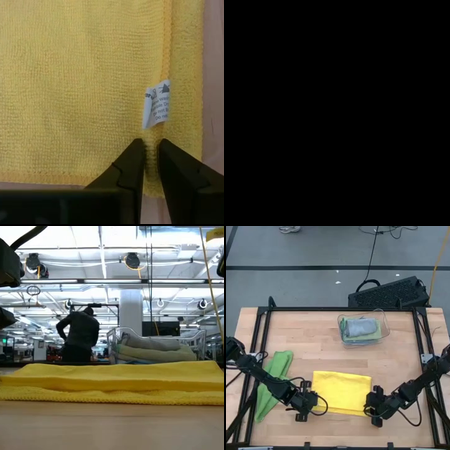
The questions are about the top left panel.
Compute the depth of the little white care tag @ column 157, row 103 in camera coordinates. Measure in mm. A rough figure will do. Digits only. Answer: 112
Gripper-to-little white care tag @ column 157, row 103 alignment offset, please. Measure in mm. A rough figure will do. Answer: right by 4; up by 22
